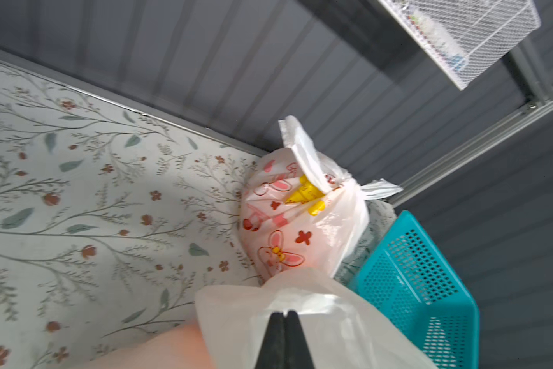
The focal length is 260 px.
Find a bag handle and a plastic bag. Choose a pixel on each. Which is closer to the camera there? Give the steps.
Bag handle: pixel (296, 140), depth: about 28.9 cm
Plastic bag: pixel (304, 213), depth: about 38.3 cm
Compare the depths: 28.9 < 38.3
Closer: bag handle
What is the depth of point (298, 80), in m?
0.50
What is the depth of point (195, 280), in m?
0.36
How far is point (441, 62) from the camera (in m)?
0.36
